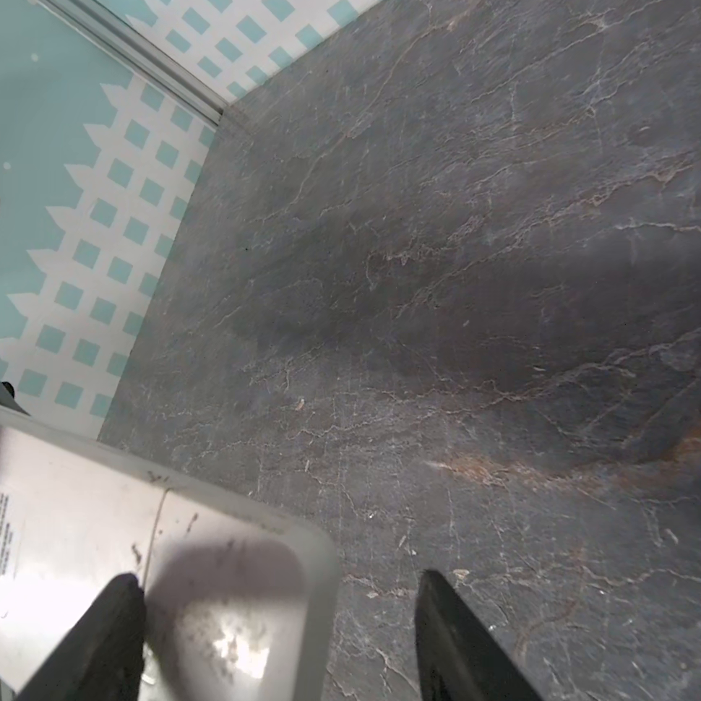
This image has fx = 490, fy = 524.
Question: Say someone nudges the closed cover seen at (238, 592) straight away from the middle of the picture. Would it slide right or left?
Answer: left

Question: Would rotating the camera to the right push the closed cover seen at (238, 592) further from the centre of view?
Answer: yes

